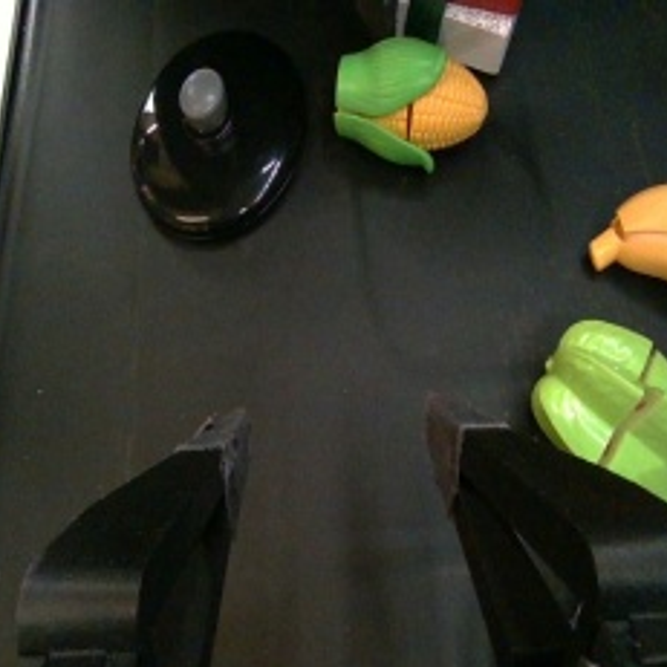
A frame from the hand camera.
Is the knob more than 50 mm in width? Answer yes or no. no
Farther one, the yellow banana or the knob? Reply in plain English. The knob lies farther out.
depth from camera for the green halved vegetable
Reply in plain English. Roughly 180 mm from the viewpoint.
